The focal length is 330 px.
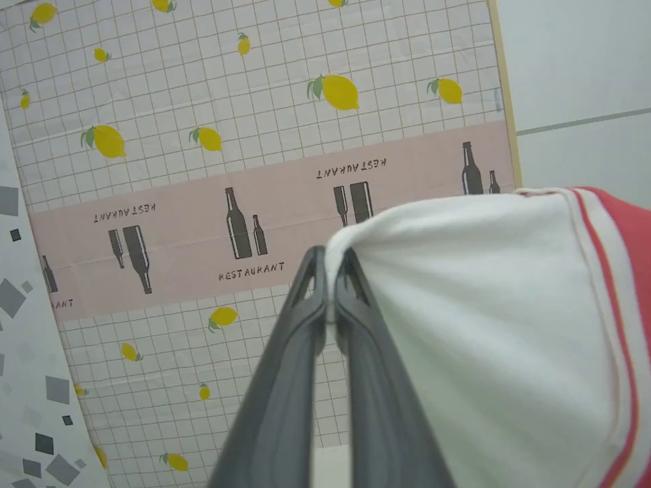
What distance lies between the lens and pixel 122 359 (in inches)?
34.22

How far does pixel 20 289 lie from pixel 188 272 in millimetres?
471

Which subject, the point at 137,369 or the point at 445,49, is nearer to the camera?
the point at 445,49

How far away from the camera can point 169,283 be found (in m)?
0.832

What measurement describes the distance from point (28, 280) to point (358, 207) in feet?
2.903

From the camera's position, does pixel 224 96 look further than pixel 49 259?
No

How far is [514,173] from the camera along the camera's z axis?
0.789m

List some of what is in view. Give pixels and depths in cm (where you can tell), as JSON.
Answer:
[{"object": "lemon-and-bottle patterned panel", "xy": [223, 170], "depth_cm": 78.3}, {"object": "garment", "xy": [494, 325]}]

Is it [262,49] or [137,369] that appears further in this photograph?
[137,369]

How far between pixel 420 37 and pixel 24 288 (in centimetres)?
118.5

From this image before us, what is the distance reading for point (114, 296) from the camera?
0.840 meters

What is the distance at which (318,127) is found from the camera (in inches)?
30.26

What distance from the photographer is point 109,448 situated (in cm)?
91.5

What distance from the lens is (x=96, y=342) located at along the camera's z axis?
863 millimetres

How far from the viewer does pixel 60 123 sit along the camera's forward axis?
765 mm

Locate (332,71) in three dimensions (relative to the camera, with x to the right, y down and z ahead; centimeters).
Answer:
(1.6, -40.1, 74.8)

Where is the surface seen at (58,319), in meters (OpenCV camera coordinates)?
(-0.715, 0.203, 0.854)

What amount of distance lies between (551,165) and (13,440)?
5.881 feet
